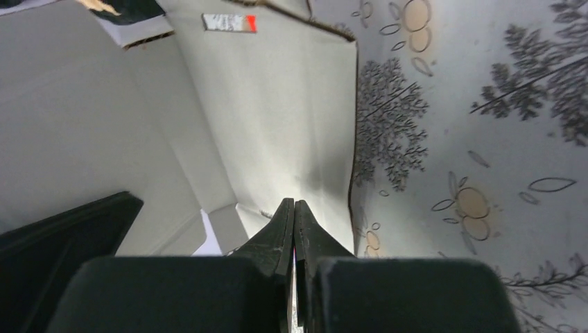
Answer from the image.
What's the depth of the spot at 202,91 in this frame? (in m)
0.181 m
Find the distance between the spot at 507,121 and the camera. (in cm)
7.4 cm
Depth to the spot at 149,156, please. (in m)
0.168 m
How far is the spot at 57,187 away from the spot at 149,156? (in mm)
45 mm
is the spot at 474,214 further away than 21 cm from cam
no
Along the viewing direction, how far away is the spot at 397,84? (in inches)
4.2 in
